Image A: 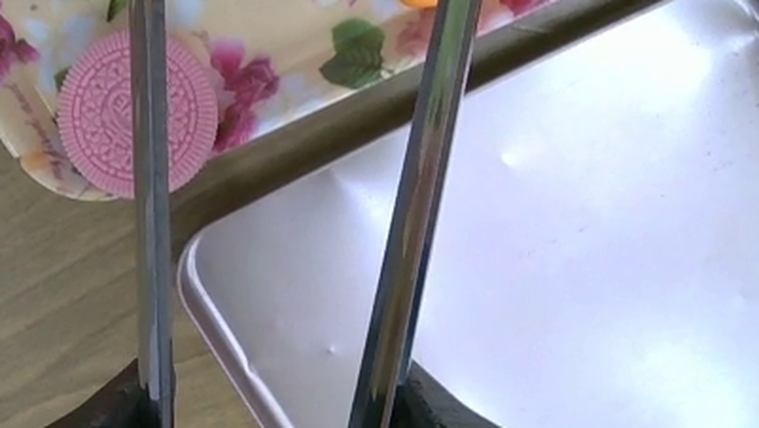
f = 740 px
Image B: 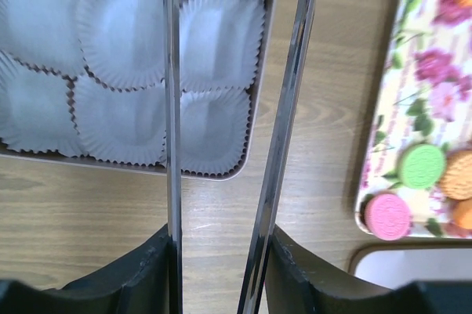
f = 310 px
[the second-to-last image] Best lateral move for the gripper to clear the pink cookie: right.
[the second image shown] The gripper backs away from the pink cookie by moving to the left.
